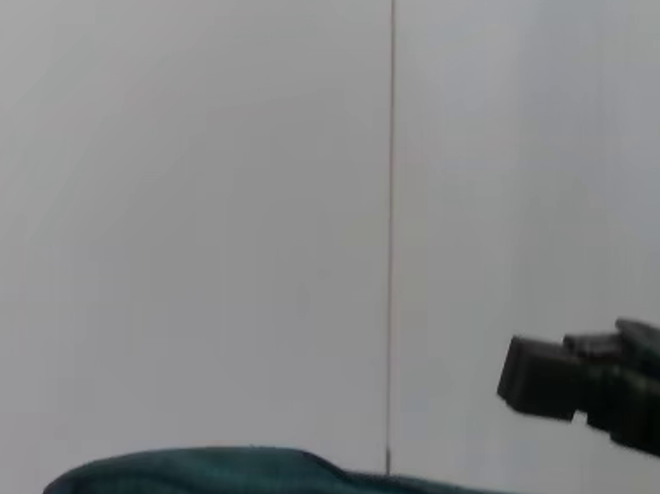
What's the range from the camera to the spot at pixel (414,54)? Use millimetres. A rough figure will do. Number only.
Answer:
789
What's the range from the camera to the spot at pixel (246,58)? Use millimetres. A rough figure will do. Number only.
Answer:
641
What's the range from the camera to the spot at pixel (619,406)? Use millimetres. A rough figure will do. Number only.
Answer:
496
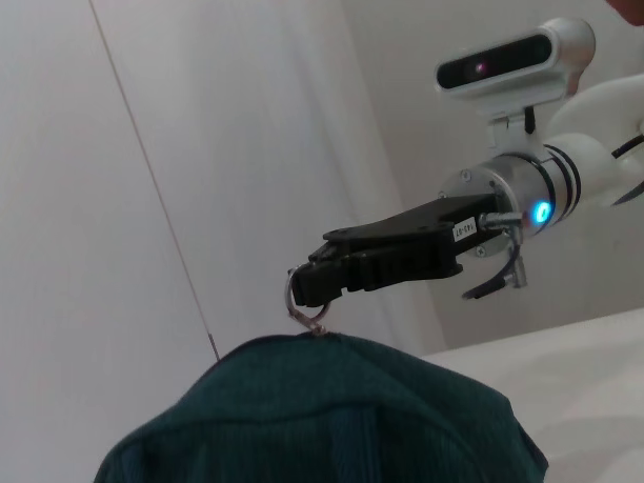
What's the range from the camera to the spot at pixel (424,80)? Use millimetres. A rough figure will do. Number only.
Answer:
1674
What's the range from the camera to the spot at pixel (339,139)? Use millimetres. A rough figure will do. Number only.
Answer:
1339
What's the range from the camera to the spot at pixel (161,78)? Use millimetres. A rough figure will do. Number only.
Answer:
744
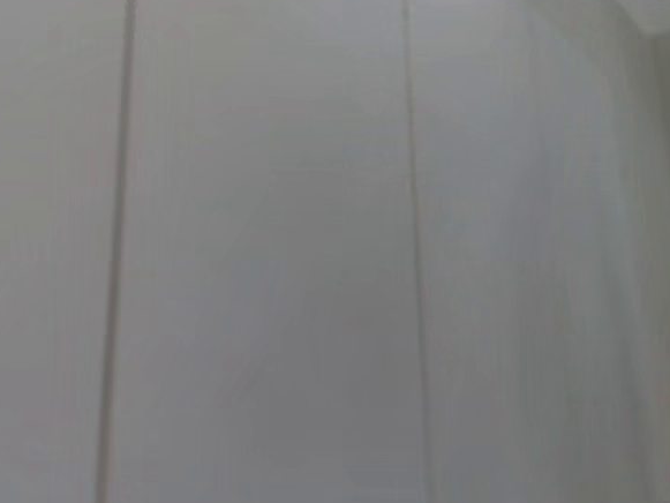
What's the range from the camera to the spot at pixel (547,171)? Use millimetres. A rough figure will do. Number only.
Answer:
1095
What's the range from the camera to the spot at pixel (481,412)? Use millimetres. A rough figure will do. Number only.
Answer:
826
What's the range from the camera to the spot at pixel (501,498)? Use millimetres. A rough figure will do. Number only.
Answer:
826
